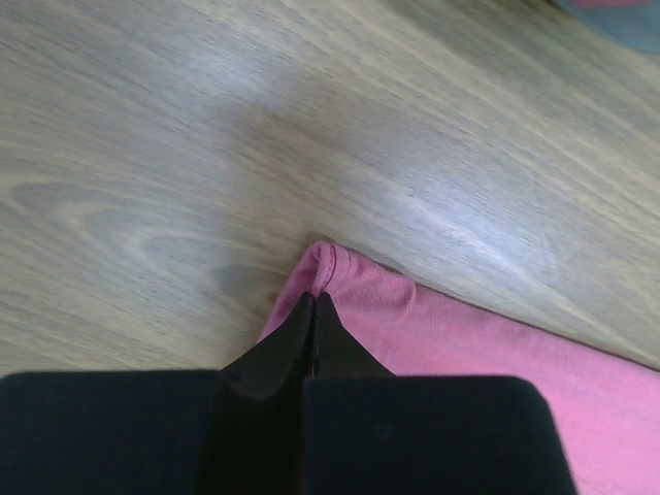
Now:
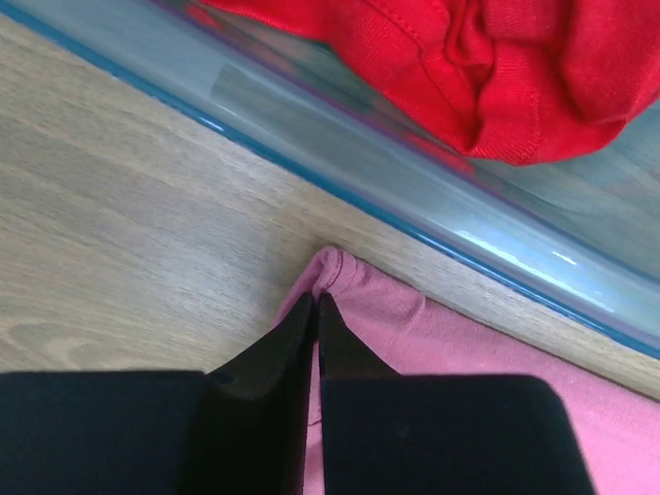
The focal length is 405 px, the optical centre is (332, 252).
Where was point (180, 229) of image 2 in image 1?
[220, 73]
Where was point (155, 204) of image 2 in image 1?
[192, 41]
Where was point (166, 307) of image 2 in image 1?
[198, 167]
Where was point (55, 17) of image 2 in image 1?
out of view
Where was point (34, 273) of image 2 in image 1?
[44, 120]
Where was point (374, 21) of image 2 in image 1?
out of view
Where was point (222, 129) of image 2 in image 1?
out of view
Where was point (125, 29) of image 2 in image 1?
out of view
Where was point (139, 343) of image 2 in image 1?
[165, 210]
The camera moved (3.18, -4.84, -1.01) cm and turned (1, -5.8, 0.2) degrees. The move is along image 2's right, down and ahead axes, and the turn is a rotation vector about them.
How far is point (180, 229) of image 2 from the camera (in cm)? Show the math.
In image 1: (220, 73)
Lens distortion: small
With the camera's turn undone = (220, 73) rotated by (-1, 5.8, -0.2) degrees = (263, 86)
Disparity in y = 86 − 229 = -143 px
Pixels from centre = 86 − 252 = -166 px
Depth = (focal length × move down − pixels from centre × move ahead) ÷ disparity = (405 × (-4.84) − (-166) × (-1.01)) ÷ (-143) = (-1960.2 − 167.66) ÷ (-143) = -2127.86 ÷ (-143) = 14.9 cm
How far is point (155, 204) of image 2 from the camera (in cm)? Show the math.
In image 1: (192, 41)
Lens distortion: small
With the camera's turn undone = (192, 41) rotated by (-1, 5.8, -0.2) degrees = (237, 56)
Disparity in y = 56 − 204 = -148 px
Pixels from centre = 56 − 252 = -196 px
Depth = (focal length × move down − pixels from centre × move ahead) ÷ disparity = (405 × (-4.84) − (-196) × (-1.01)) ÷ (-148) = (-1960.2 − 197.96) ÷ (-148) = -2158.16 ÷ (-148) = 14.6 cm
